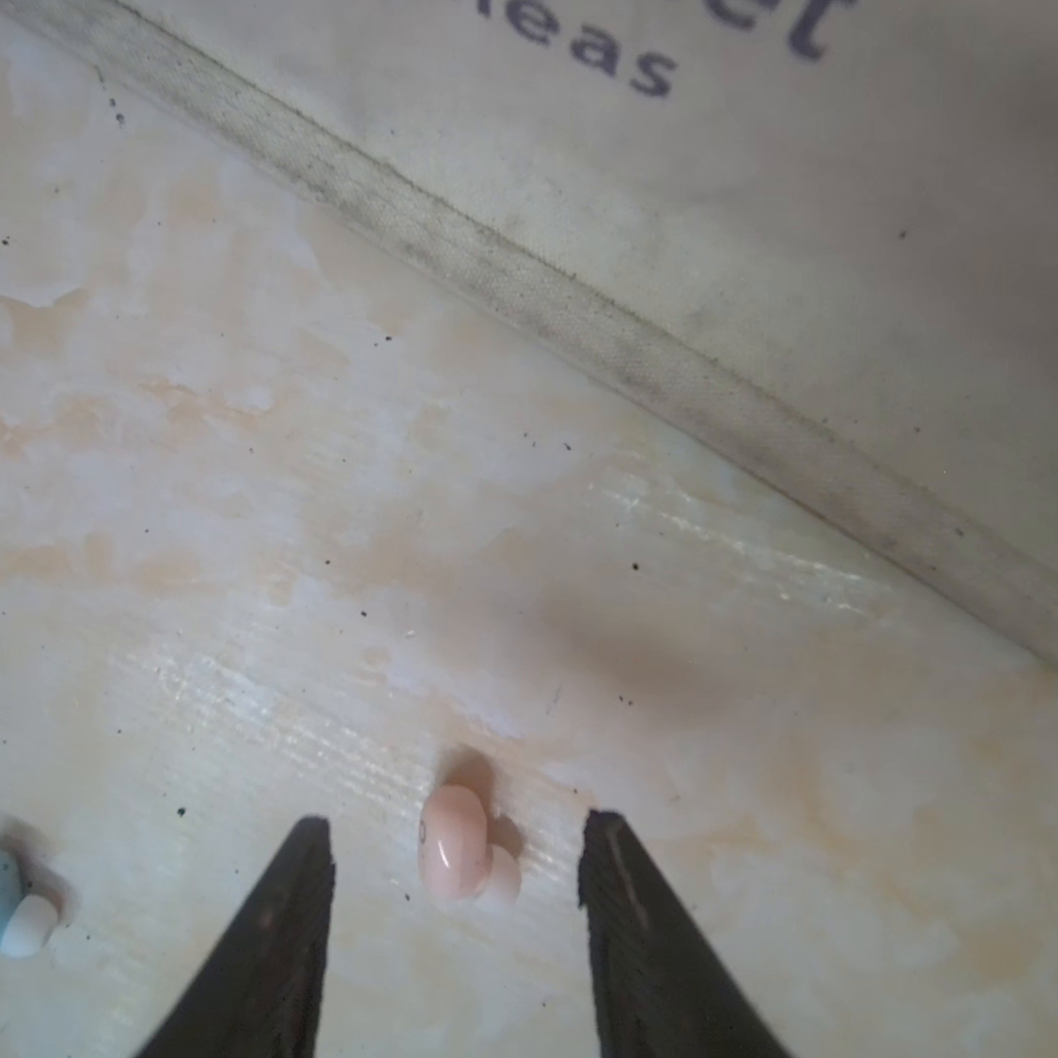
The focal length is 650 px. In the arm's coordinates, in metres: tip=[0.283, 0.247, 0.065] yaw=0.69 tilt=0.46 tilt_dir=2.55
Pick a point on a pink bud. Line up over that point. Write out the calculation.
Pink bud: pixel (458, 845)
Spot straight below the gripper: (488, 716)
Gap right in the image ≈ -0.006 m
Gap up in the image ≈ -0.024 m
Image right, in the arm's axes = (cos(yaw), sin(yaw)) = (cos(0.69), sin(0.69)) = (0.771, 0.637)
Image up, in the arm's axes = (-sin(yaw), cos(yaw)) = (-0.637, 0.771)
Move = gap right * image right + gap up * image up = -0.006 * (0.771, 0.637) + (-0.024) * (-0.637, 0.771) = (0.011, -0.022) m
Goal = tip + move = (0.283, 0.247) + (0.011, -0.022) = (0.294, 0.225) m
Length of the move = sqrt(0.011^2 + (-0.022)^2) = 0.025 m
Lined up before the move (within 0.02 m)? 0.025 >= 0.02, so no
